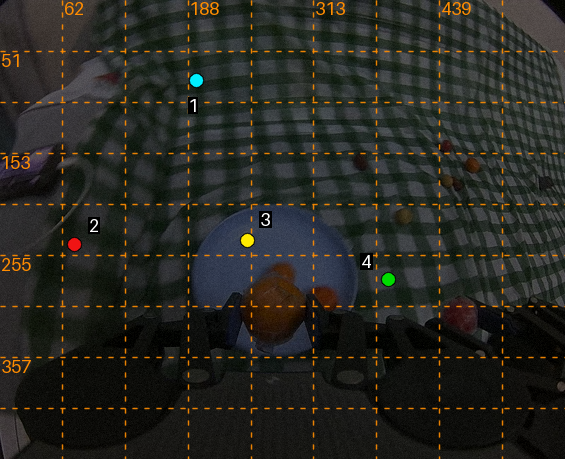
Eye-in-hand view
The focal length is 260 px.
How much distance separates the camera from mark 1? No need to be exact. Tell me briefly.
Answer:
The picture puts mark 1 at a depth of 480 millimeters.
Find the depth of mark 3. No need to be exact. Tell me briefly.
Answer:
Mark 3 lies at roughly 352 millimeters from the camera.
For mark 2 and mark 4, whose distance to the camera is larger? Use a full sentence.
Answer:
Of mark 2 and mark 4, the more remote from the camera is mark 4.
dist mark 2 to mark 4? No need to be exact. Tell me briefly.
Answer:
Straight-line distance, mark 2 to mark 4: 396 millimeters.
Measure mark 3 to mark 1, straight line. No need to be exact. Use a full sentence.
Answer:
In the real scene, mark 3 and mark 1 are separated by 389 millimeters, point to point.
